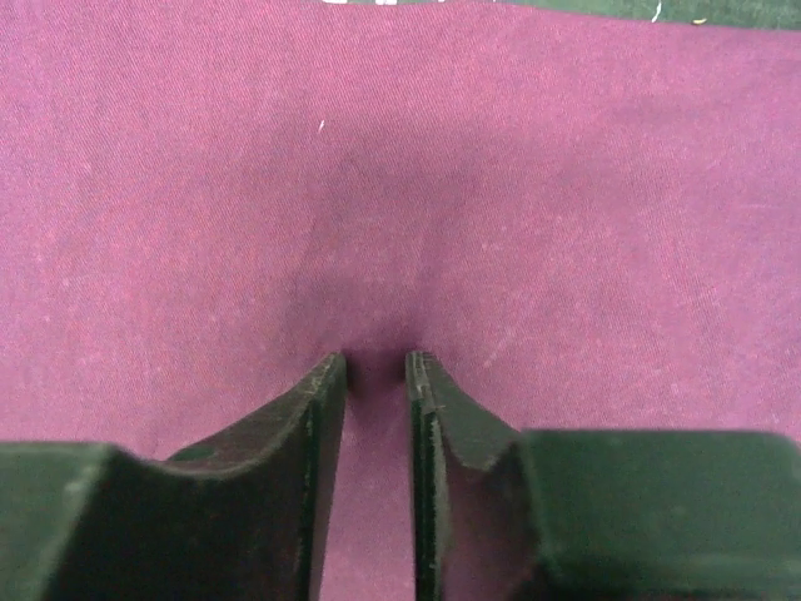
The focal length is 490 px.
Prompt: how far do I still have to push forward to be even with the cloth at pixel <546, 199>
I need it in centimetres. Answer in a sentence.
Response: The forward distance from the fingertips along the tool axis to the cloth at pixel <546, 199> is 3.1 cm.

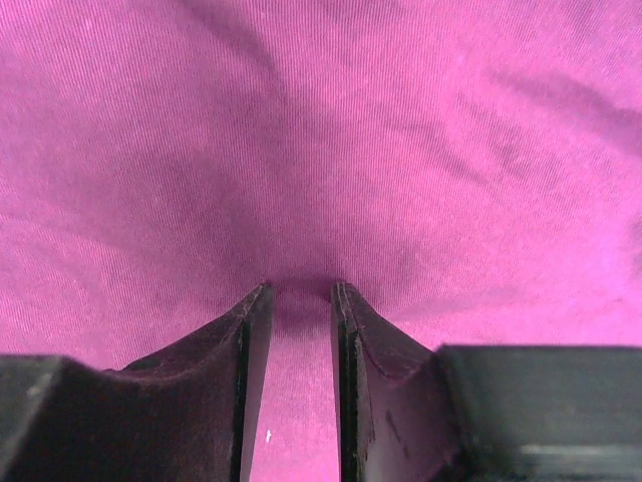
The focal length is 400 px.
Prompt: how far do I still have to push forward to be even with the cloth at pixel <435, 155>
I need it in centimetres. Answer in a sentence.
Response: The forward distance from the fingertips along the tool axis to the cloth at pixel <435, 155> is 2.0 cm.

